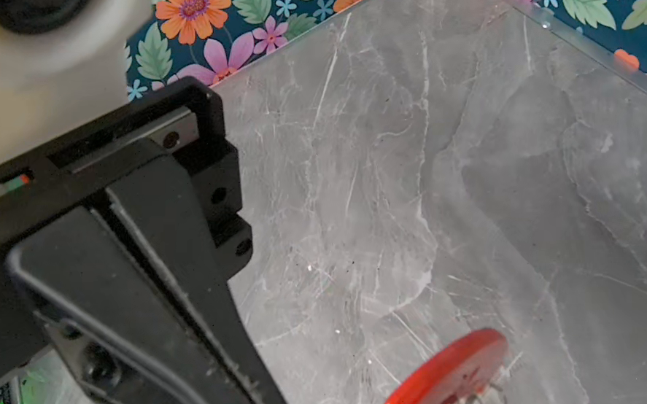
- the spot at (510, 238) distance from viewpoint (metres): 0.47
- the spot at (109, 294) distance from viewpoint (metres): 0.11
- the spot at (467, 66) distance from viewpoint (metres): 0.60
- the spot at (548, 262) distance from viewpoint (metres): 0.45
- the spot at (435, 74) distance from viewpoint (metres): 0.60
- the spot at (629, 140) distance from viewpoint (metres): 0.50
